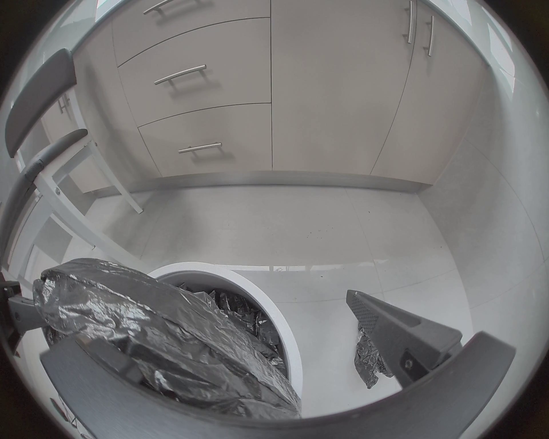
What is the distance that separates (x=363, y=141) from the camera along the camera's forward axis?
1.301ft

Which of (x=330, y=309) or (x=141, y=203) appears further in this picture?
(x=141, y=203)

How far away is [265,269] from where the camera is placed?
40.6 cm

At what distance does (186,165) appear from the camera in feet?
1.559

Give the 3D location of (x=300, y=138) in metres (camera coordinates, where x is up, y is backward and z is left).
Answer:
(0.244, -0.407, -0.078)

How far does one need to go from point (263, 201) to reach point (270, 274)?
284 millimetres

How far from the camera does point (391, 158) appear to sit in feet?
1.404

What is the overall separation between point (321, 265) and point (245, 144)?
0.432 metres

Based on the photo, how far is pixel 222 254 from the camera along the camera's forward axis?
43.2 centimetres

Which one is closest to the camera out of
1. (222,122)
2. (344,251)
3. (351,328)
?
(351,328)

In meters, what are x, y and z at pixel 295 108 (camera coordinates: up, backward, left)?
(0.296, -0.337, -0.058)

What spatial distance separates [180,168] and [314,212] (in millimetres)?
529

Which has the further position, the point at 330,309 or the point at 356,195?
the point at 356,195

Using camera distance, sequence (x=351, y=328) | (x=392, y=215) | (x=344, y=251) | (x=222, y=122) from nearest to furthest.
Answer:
(x=351, y=328) → (x=222, y=122) → (x=344, y=251) → (x=392, y=215)

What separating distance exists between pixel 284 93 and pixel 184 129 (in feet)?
1.028

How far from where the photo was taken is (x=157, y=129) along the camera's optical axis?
0.349m

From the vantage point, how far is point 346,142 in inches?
15.92

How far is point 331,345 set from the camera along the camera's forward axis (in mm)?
277

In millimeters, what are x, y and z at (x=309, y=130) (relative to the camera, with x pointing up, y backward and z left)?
(260, -385, -104)

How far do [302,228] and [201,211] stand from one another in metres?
0.386

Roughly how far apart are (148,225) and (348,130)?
2.649 ft

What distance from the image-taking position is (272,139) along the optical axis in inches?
16.19

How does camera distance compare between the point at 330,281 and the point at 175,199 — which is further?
the point at 175,199
